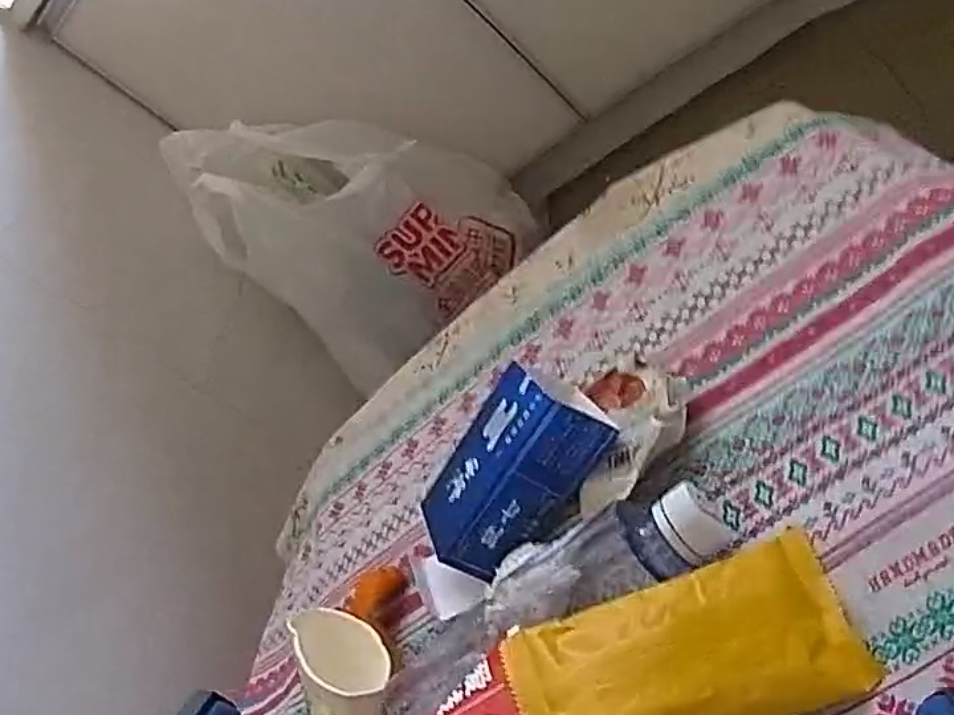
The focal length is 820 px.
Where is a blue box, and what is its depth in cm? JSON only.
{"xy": [528, 449], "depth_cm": 39.6}
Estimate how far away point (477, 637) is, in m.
0.369
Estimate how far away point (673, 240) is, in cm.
47.7
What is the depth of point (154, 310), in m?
0.795
